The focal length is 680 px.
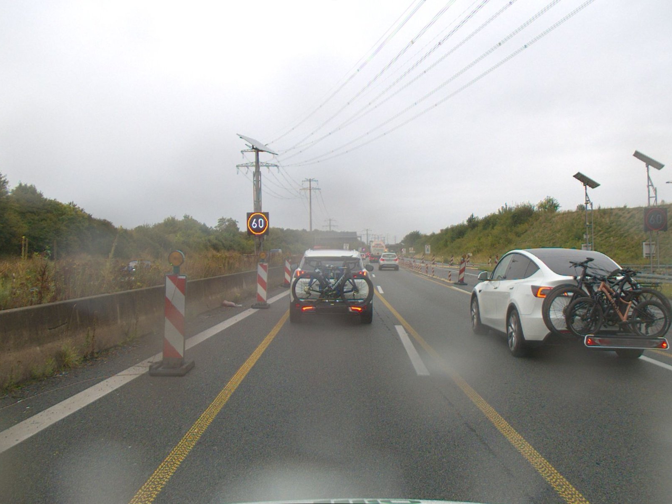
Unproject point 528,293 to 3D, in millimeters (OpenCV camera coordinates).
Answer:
(2794, 572, 9858)

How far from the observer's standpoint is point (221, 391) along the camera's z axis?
7435 millimetres

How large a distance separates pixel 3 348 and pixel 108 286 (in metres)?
5.19

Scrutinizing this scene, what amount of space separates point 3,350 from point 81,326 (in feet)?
6.77

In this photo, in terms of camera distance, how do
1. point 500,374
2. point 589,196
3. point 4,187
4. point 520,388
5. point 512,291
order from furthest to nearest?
point 4,187 → point 589,196 → point 512,291 → point 500,374 → point 520,388

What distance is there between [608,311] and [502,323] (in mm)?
2989

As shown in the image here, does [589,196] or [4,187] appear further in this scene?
[4,187]

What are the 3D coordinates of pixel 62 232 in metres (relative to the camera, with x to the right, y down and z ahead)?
(-28.80, -1.96, 71.31)

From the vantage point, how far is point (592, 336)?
8.58 metres

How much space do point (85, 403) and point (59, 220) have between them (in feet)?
238

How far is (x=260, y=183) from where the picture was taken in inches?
1382

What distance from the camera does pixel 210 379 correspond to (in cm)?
822

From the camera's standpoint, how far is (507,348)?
36.1 feet

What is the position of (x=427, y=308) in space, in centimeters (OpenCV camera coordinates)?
(259, 152, 1921)

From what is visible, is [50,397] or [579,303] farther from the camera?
[579,303]

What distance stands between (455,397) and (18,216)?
225 feet

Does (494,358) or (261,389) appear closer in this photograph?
(261,389)

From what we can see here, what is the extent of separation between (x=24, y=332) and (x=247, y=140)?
26.7 m

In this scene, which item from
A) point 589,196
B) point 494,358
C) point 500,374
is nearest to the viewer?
point 500,374

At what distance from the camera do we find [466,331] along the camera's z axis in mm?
13629

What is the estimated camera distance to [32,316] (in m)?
8.16

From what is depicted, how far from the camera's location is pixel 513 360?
977 centimetres

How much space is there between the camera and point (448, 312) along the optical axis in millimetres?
17691
